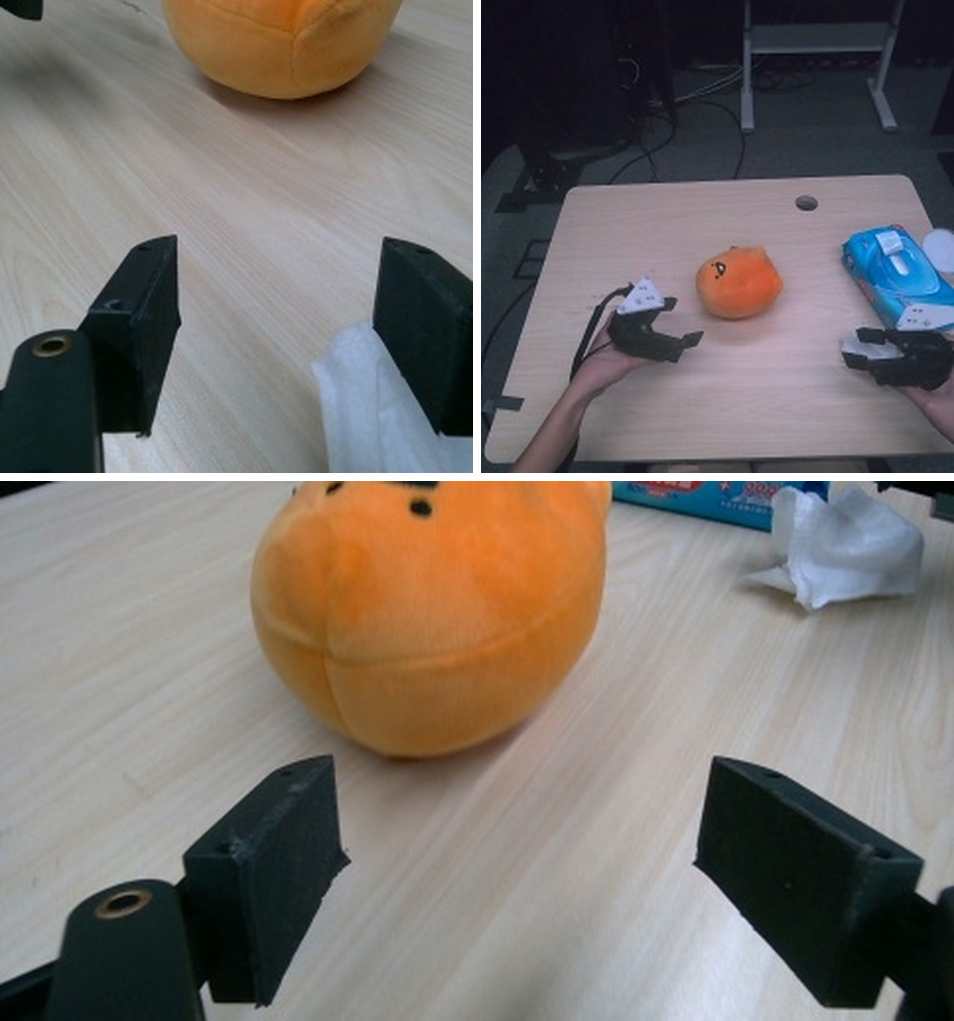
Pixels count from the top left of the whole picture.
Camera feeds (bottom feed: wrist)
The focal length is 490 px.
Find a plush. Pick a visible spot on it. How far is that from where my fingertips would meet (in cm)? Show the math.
Where the fingertips would meet: at (518, 783), depth ~ 11.4 cm
Plush: at (435, 605), depth ~ 14.0 cm
Forward = object depth - fingertip depth = 14.0 - 11.4 = 2.6 cm
Right of the fingertips ~ -2.1 cm
Down from the fingertips ~ -4.9 cm
Straight-line distance = sqrt(forward**2 + right**2 + down**2) = sqrt(2.6**2 + (-2.1)**2 + (-4.9)**2) = 5.9 cm
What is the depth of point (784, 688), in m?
0.241
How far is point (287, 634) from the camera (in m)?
0.149
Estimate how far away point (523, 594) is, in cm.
14.8
